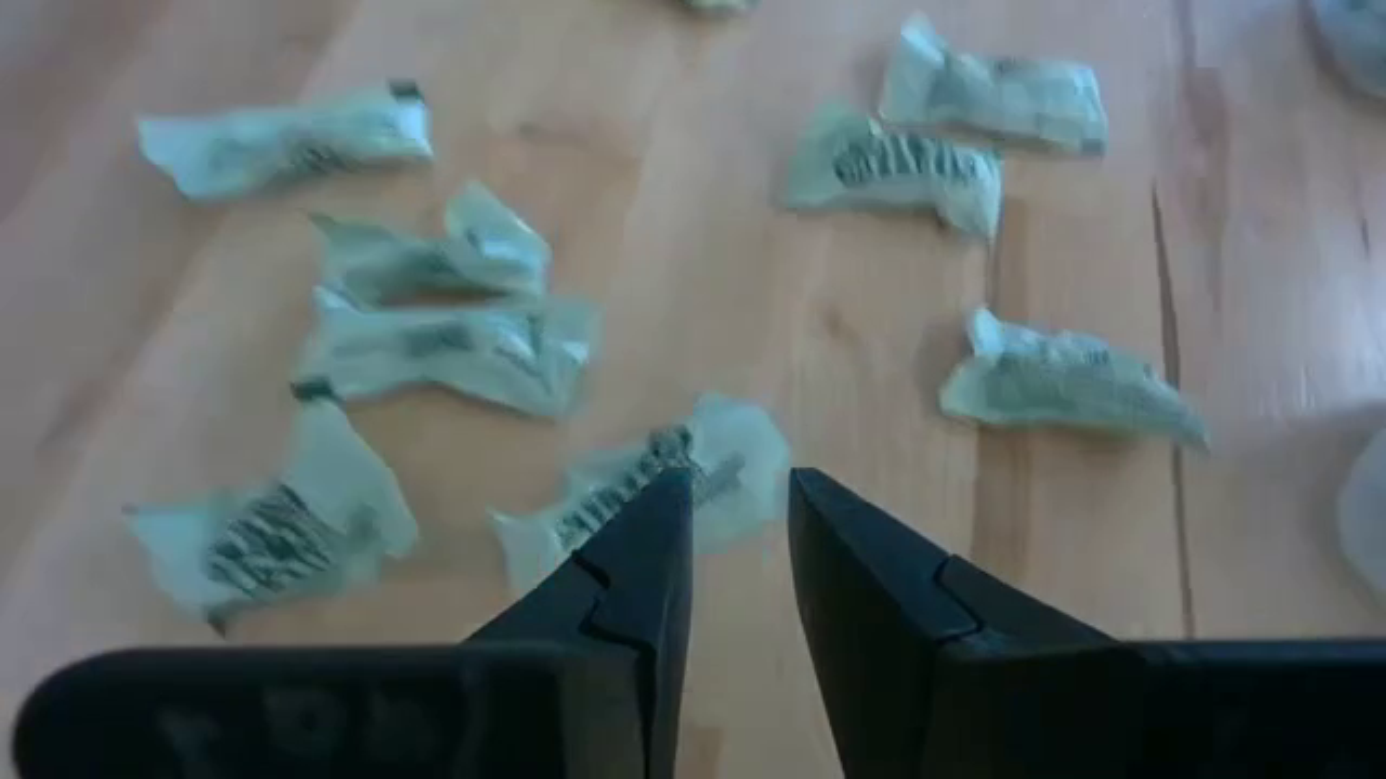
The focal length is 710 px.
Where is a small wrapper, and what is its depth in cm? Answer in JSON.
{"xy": [239, 152], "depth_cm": 15.9}
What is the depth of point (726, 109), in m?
0.18
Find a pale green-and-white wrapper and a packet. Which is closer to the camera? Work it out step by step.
Pale green-and-white wrapper: at (1036, 379), depth ≈ 14.9 cm
Packet: at (1018, 98), depth ≈ 18.3 cm
Compare the depths: 14.9 < 18.3
Answer: pale green-and-white wrapper
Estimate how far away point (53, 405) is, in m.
0.14
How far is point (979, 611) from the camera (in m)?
0.07
